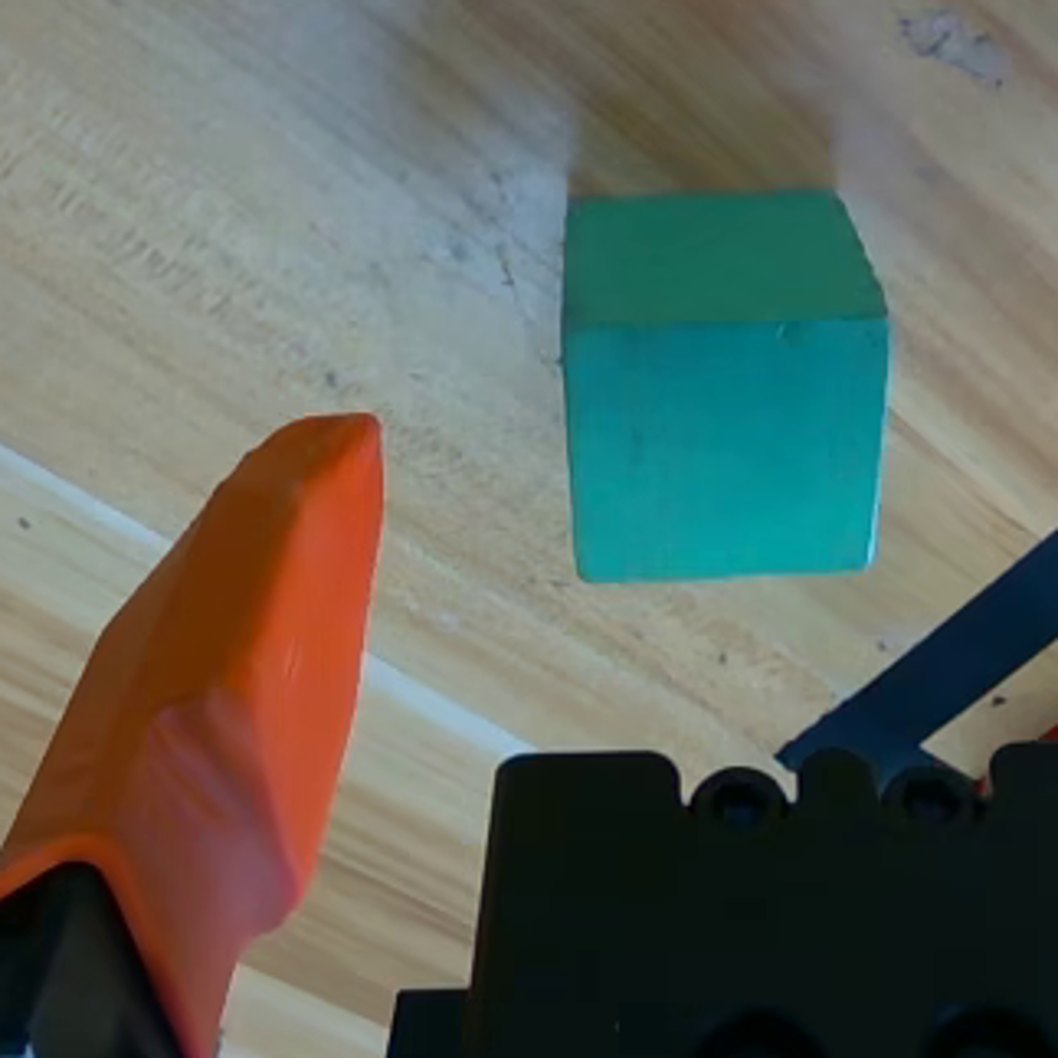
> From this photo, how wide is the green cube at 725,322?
approximately 4.0 centimeters
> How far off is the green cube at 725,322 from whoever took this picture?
approximately 15.7 centimeters
